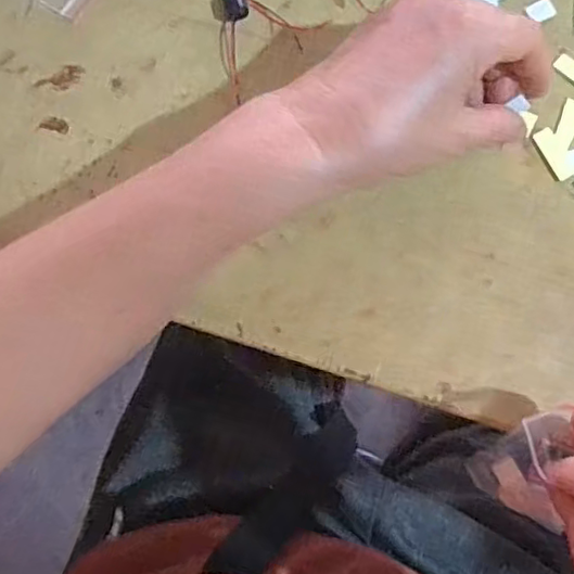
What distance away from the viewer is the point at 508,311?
317 mm

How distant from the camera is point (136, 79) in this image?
1.161 feet

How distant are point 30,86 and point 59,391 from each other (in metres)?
0.165

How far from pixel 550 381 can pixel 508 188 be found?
9.7 centimetres

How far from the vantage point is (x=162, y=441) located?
0.511 m

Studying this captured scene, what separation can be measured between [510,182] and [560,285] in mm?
57

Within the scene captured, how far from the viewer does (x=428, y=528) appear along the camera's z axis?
472 mm

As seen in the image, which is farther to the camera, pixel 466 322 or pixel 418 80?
pixel 466 322

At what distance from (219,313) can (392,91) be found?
135mm

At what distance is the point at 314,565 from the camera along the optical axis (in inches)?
15.78

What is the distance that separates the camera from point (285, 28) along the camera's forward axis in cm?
34.5

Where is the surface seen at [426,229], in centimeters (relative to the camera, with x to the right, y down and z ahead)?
(7.0, -2.9, 32.5)

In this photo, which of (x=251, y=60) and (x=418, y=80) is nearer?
(x=418, y=80)

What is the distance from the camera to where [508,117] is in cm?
30.4

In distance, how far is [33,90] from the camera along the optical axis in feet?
1.181

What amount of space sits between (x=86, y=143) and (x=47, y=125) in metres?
0.022

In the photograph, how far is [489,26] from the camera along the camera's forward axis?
10.35 inches

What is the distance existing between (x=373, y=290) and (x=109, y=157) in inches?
5.91

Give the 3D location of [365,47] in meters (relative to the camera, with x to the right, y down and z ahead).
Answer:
(0.033, -0.099, 0.267)

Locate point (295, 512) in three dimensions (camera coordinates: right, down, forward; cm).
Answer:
(0.9, 15.7, 47.7)
